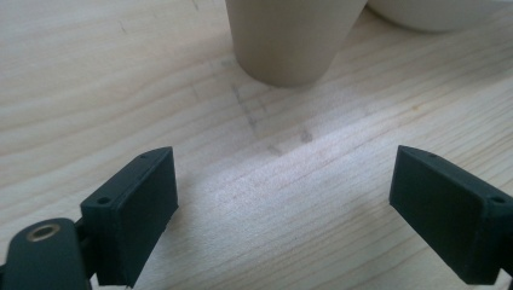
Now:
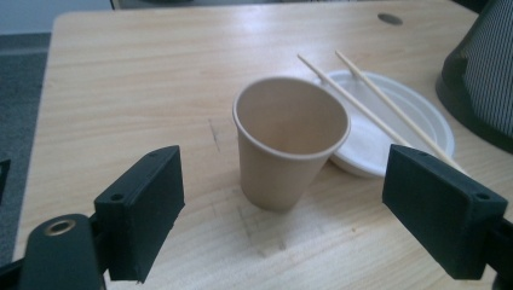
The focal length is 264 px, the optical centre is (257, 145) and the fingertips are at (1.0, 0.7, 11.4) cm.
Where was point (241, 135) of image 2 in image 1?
out of view
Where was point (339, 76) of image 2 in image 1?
out of view
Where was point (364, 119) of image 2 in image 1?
out of view
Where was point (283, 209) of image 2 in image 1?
[304, 84]
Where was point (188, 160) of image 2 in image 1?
[150, 25]
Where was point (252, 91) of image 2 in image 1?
out of view
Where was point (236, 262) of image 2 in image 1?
[235, 165]
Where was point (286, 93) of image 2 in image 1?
out of view
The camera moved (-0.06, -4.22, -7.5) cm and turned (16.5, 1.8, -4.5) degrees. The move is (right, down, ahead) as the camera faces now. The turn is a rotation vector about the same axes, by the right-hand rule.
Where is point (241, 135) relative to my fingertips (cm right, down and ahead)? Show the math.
Match in image 1: out of view, so can't triangulate
Depth ≈ 15.4 cm
Right of the camera = (x - centre x) · depth / focal length = (241 - 257) · 15.4 / 264 = -0.9 cm
Down from the camera = (y - centre y) · depth / focal length = (135 - 145) · 15.4 / 264 = -0.6 cm
From the fingertips = (right, down, depth) - fingertips = (-0.9, -0.6, 15.4) - (1.0, 0.7, 11.4) = (-1.9, -1.3, 4.0) cm
Between the fingers? no
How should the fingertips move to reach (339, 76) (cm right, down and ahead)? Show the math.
Match in image 1: out of view, so can't triangulate
Depth ≈ 26.9 cm
Right of the camera = (x - centre x) · depth / focal length = (339 - 257) · 26.9 / 264 = 8.4 cm
Down from the camera = (y - centre y) · depth / focal length = (76 - 145) · 26.9 / 264 = -7.0 cm
From the fingertips = (right, down, depth) - fingertips = (8.4, -7.0, 26.9) - (1.0, 0.7, 11.4) = (7.4, -7.7, 15.5) cm
Between the fingers? no
